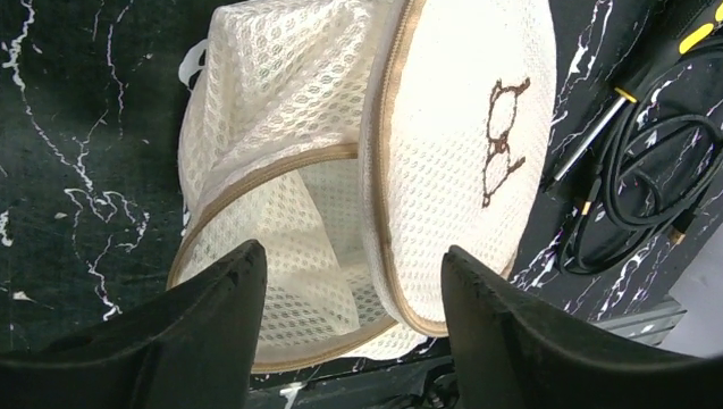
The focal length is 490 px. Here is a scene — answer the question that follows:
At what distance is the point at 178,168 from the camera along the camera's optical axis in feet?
0.623

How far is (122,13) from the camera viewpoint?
158mm

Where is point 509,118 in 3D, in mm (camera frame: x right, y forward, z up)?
(61, 202, 35)

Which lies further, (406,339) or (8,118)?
(406,339)

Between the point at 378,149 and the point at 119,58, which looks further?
the point at 119,58

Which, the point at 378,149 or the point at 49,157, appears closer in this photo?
the point at 378,149

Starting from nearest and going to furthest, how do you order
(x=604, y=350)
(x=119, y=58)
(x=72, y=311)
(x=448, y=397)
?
(x=604, y=350) < (x=119, y=58) < (x=72, y=311) < (x=448, y=397)

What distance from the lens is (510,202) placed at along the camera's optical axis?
9.05 inches

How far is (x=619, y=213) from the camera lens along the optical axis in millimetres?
344

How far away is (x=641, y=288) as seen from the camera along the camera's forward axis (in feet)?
1.662

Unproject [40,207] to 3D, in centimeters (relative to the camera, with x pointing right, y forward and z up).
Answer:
(-12.1, 18.3, -0.1)

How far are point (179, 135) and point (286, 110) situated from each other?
0.216ft

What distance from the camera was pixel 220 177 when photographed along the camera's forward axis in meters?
0.140

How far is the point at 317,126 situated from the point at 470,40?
6.4 centimetres

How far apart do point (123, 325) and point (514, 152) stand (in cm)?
17.7

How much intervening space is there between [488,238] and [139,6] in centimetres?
16.7

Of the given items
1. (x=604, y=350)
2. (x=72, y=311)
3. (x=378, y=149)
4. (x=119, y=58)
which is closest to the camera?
(x=604, y=350)

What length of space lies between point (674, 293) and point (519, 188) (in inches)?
19.39

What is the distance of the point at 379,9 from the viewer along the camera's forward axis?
0.492 ft

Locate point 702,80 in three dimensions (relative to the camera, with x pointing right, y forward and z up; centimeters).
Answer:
(23.3, 33.1, 8.5)

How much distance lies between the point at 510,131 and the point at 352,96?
0.087 m

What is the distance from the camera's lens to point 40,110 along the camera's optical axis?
164mm

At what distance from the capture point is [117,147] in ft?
0.599
